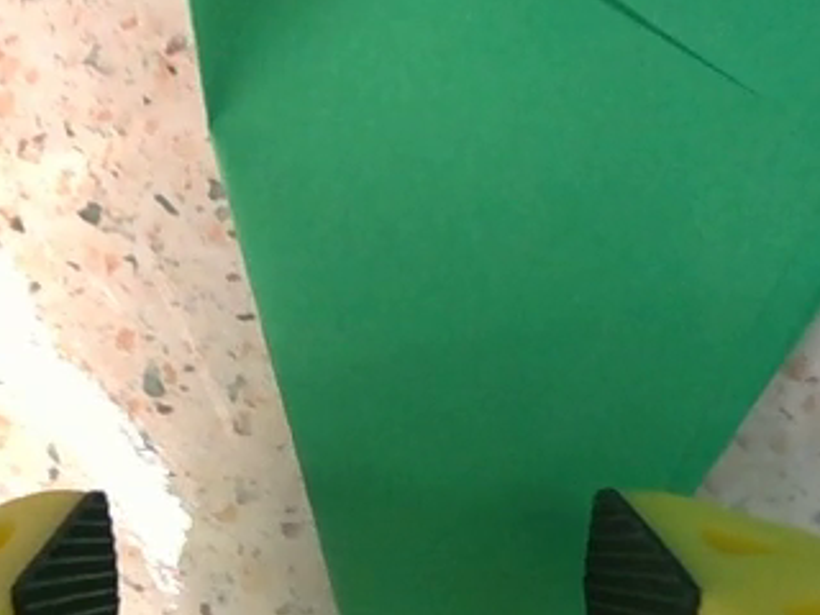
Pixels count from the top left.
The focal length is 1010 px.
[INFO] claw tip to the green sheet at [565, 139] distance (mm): 52
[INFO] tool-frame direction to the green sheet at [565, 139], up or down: up
